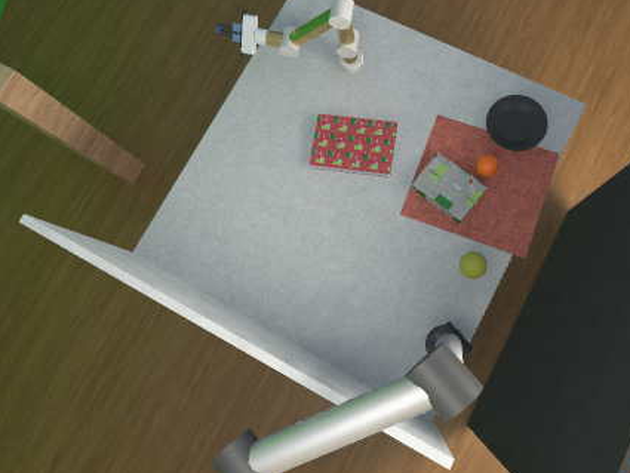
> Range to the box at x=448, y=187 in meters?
1.50 m
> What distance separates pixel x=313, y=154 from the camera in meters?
1.59 m
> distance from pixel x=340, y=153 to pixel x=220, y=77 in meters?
1.41 m
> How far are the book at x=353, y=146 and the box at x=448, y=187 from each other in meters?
0.31 m
